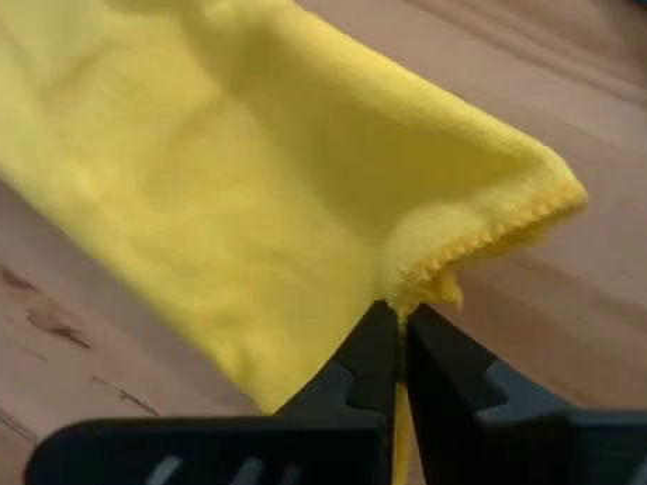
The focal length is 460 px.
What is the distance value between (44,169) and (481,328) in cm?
16.1

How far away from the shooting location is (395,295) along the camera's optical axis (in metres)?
0.115

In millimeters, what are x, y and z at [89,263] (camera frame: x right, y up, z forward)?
(-85, -8, 174)

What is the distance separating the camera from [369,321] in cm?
9.2

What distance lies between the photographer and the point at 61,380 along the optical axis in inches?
6.90

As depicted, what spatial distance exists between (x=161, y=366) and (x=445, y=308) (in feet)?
0.326

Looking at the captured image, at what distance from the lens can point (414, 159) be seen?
126mm

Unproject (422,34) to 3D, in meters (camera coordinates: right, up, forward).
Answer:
(0.031, 0.065, 0.140)

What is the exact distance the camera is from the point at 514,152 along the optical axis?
0.367 feet

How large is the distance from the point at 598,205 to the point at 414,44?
0.242 ft

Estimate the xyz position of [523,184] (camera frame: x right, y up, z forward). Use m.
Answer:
(0.050, 0.014, 0.111)

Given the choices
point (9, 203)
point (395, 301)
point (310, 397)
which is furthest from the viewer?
point (9, 203)

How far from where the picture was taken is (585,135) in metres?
0.125

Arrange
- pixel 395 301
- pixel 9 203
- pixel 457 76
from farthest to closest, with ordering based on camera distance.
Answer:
pixel 9 203 → pixel 457 76 → pixel 395 301

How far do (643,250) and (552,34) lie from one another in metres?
0.068

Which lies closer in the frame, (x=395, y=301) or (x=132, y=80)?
(x=395, y=301)

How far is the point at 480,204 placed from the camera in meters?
0.116

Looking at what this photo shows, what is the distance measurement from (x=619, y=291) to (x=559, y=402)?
0.260ft

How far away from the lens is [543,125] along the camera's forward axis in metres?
0.128

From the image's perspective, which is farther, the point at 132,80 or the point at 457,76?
the point at 132,80

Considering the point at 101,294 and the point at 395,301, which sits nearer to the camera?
the point at 395,301

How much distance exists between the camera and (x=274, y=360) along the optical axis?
0.145 meters

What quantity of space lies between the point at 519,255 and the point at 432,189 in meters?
0.032
